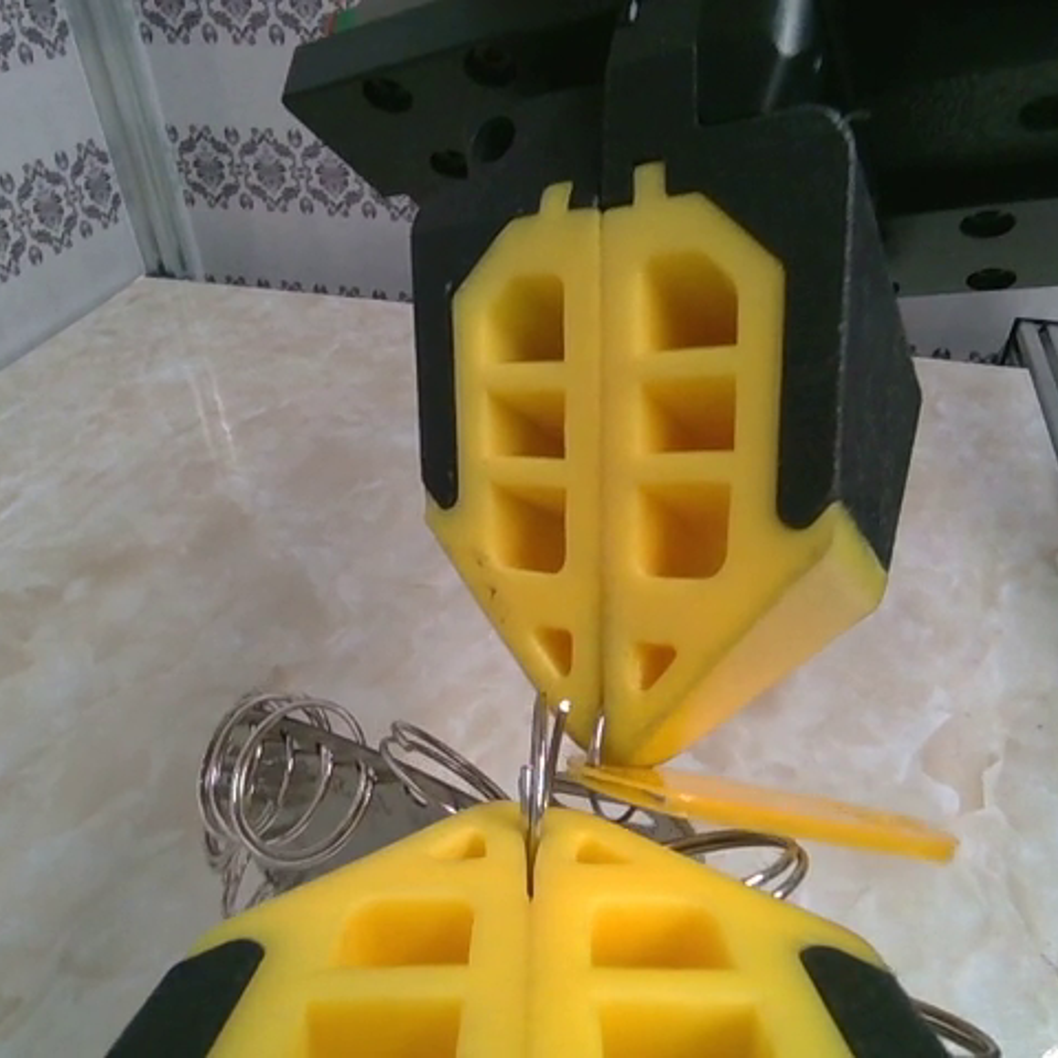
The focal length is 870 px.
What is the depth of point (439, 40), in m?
0.104
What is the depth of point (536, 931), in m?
0.066
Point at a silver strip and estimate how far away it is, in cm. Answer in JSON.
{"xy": [166, 241], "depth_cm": 80.1}
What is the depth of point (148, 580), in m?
0.440
